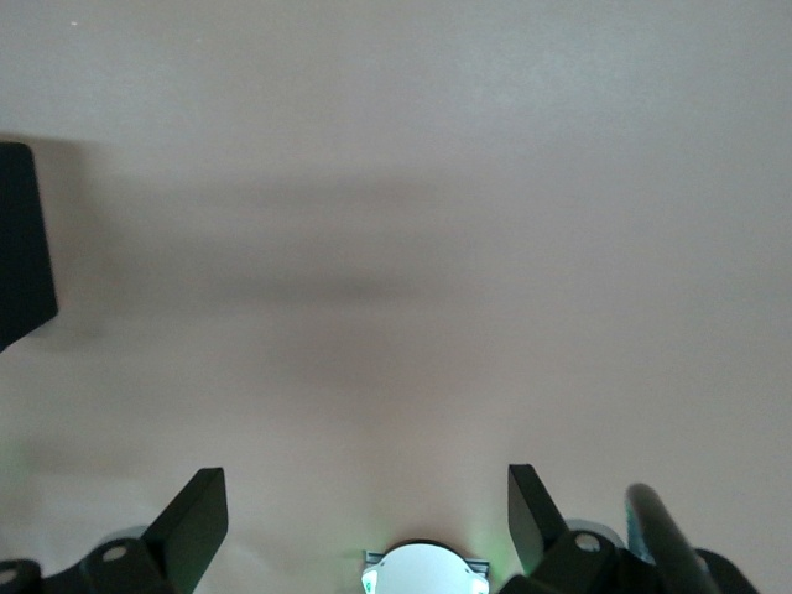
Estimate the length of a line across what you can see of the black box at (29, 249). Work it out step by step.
Real size ≈ 22.4 cm
Edges: (29, 147), (29, 333)
Size in pixels = 333 - 147 = 186 px
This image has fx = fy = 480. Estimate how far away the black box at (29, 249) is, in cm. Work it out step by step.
Depth = focal length * real size / size in pixels = 480 * 22.4 / 186 = 57.8 cm
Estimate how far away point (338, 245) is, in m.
0.564
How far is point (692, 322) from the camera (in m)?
0.547
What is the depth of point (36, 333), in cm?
65.5
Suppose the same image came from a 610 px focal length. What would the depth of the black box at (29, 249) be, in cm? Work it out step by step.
Depth = focal length * real size / size in pixels = 610 * 22.4 / 186 = 73.5 cm
